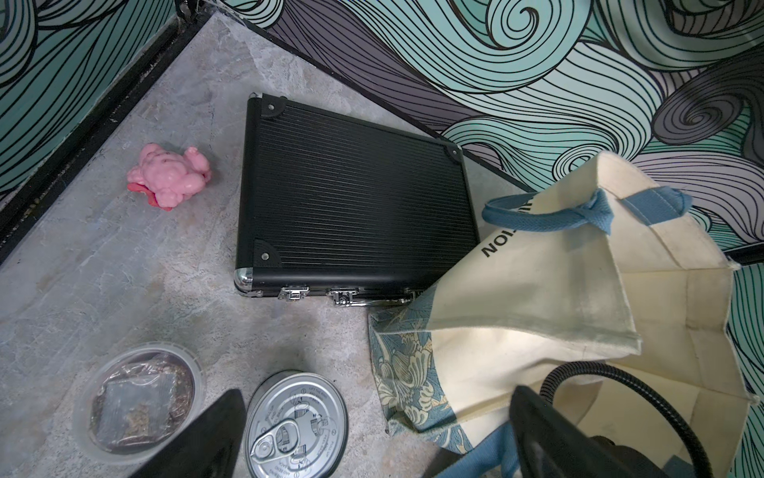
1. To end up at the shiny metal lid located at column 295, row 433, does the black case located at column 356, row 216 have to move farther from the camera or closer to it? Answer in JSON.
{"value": "closer"}
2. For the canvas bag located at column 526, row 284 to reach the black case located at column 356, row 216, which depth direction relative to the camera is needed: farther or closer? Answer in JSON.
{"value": "farther"}
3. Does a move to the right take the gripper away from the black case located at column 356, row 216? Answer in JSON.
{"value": true}
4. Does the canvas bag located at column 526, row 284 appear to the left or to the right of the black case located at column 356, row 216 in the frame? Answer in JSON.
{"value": "right"}
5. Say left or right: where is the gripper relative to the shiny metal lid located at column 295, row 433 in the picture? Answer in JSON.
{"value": "right"}
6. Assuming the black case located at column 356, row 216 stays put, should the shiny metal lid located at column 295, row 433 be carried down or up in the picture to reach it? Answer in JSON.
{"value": "up"}
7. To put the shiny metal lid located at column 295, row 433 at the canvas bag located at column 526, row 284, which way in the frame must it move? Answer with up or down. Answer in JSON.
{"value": "up"}
